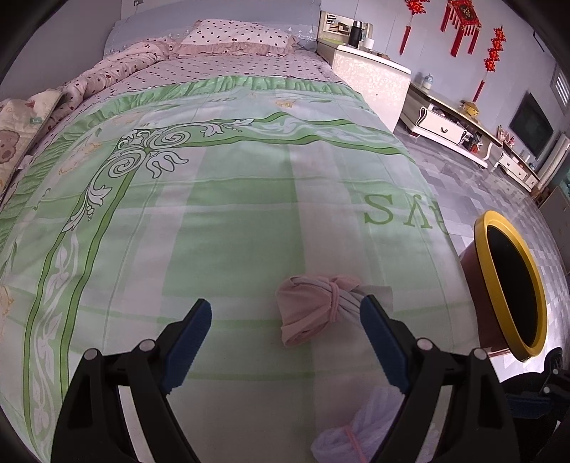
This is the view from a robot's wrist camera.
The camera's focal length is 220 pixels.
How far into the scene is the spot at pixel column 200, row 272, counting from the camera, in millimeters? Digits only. 179
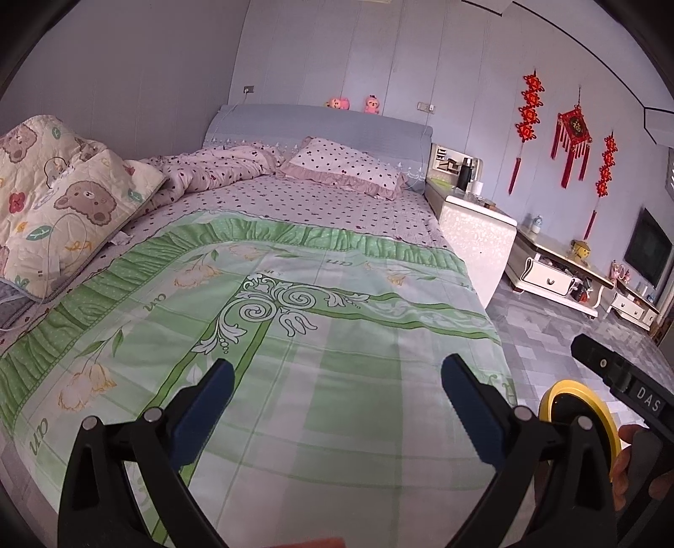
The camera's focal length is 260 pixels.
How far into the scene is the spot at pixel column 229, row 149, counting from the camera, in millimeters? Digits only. 1522
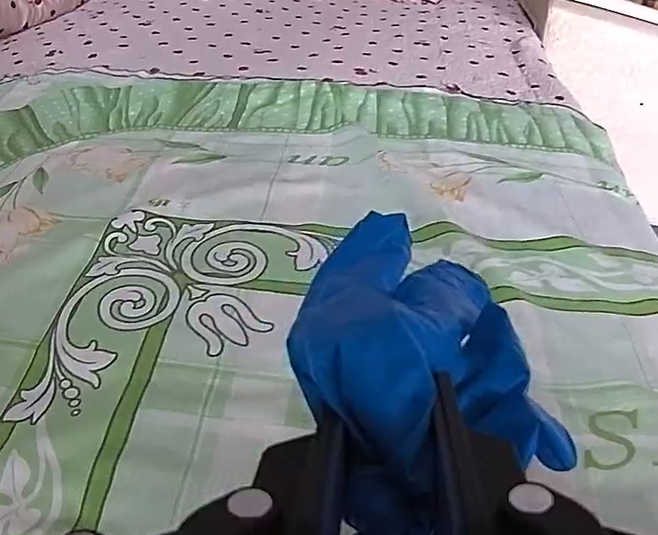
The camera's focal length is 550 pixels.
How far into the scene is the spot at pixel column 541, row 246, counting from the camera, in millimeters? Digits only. 489
